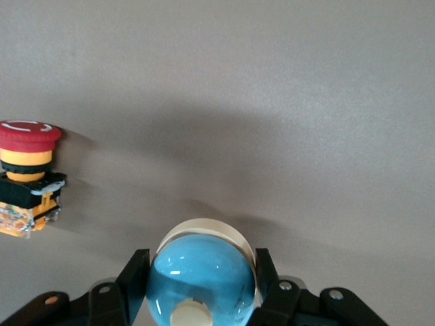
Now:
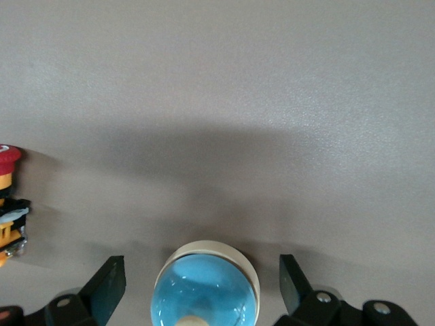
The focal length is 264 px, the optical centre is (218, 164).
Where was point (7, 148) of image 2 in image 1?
[50, 128]
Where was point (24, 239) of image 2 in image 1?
[59, 207]
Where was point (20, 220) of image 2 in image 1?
[58, 191]
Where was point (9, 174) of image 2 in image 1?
[50, 151]
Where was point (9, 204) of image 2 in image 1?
[49, 176]
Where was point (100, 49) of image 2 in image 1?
[136, 43]
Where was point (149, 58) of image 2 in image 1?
[180, 55]
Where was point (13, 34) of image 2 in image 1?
[57, 24]
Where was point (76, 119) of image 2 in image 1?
[111, 105]
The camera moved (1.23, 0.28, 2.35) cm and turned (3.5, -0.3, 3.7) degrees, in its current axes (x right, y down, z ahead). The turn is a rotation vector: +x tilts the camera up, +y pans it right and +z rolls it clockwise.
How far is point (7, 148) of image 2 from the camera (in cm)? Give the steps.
Same point in image 1: (50, 128)
Lens distortion: small
Corrected for the turn = (50, 128) rotated by (-3.5, 0.3, -3.7) degrees = (51, 155)
Shift in x = 51 - 7 = 44 px
Pixels from centre = 51 - 218 = -167 px
Depth = (focal length * move right - pixels from centre * move ahead) / shift = (264 * 1.23 - (-167) * 2.35) / 44 = (324.72 - (-392.45)) / 44 = 717.17 / 44 = 16.3 cm
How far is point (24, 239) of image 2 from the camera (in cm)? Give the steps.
Same point in image 1: (59, 207)
Lens distortion: small
Corrected for the turn = (59, 207) rotated by (-3.5, 0.3, -3.7) degrees = (62, 234)
Shift in x = 62 - 24 = 38 px
Pixels from centre = 62 - 218 = -156 px
Depth = (focal length * move right - pixels from centre * move ahead) / shift = (264 * 1.23 - (-156) * 2.35) / 38 = (324.72 - (-366.6)) / 38 = 691.32 / 38 = 18.2 cm
